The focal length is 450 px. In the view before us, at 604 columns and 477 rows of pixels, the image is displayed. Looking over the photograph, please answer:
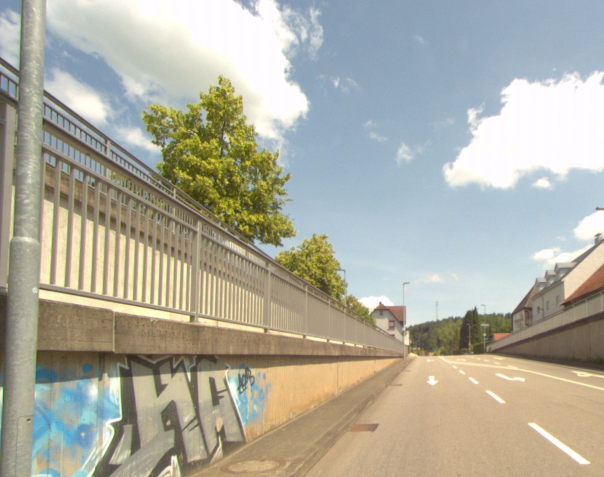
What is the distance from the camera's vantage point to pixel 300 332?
983cm

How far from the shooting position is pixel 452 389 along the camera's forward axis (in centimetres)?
1501

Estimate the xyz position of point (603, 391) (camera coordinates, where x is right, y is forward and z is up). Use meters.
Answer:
(8.87, 11.18, -4.29)

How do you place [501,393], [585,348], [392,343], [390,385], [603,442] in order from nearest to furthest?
[603,442]
[501,393]
[390,385]
[585,348]
[392,343]

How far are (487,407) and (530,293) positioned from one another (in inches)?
2521

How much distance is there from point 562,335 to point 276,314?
2825 cm

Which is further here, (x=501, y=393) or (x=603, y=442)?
(x=501, y=393)

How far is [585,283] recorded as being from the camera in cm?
4603

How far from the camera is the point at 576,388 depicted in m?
12.3

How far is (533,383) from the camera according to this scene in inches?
570

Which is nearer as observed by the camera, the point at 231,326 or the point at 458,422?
the point at 231,326

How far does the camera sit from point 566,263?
49.9 m

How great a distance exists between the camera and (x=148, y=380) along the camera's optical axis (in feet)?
15.3

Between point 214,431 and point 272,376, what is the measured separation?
7.09 feet

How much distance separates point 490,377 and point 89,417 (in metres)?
18.3

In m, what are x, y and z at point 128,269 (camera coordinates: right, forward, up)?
(-1.48, 4.68, -0.33)

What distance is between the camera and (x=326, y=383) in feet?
37.9

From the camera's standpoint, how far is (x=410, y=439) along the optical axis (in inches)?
286

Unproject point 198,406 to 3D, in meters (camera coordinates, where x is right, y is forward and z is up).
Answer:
(-1.16, 5.41, -1.94)

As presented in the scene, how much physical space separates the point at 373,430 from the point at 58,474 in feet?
20.1

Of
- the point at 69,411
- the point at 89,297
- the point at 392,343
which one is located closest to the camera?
the point at 69,411

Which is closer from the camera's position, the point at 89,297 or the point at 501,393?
the point at 89,297

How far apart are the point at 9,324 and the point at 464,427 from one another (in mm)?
7366
